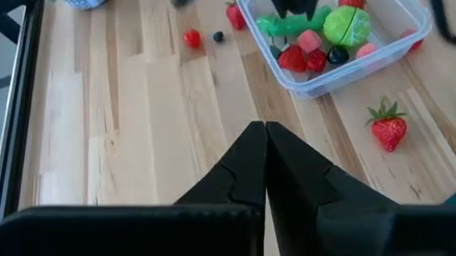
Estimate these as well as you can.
sideways move to the green cabbage-like ball seen at (346, 29):
right by 11.3 centimetres
fingertips to the green cabbage-like ball seen at (346, 29) along approach axis:
29.1 centimetres
the red cherry seen at (191, 36) L-R distance from jaws:
left by 7.8 centimetres
